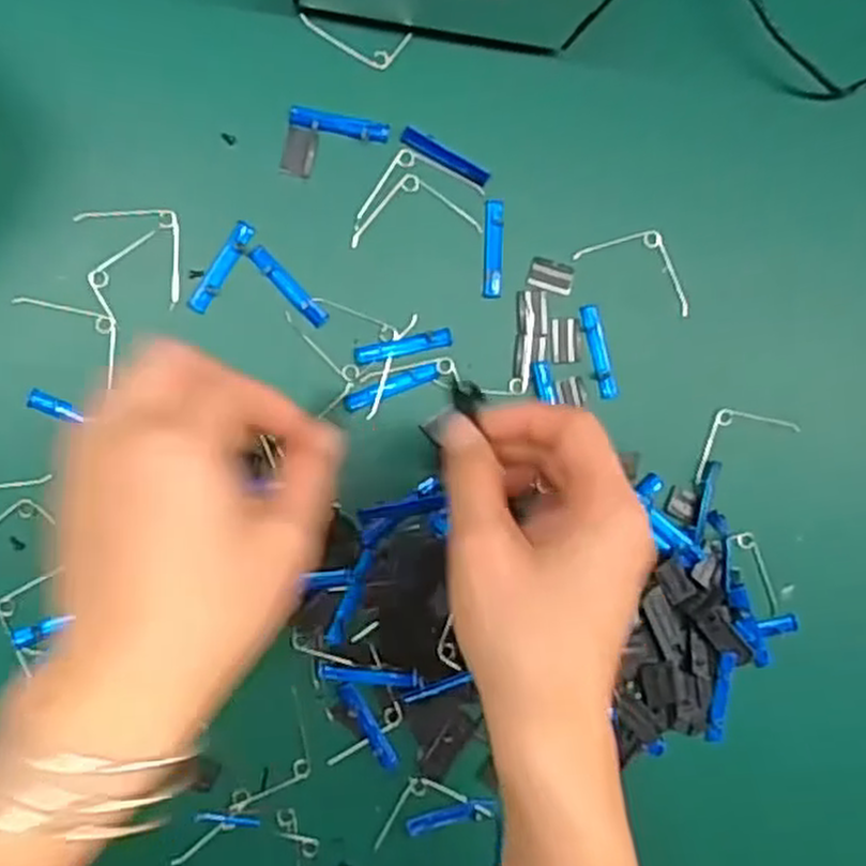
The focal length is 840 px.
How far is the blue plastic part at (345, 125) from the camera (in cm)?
37.4
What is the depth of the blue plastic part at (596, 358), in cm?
39.1
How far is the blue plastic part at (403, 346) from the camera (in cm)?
37.8
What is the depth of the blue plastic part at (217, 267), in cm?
36.7
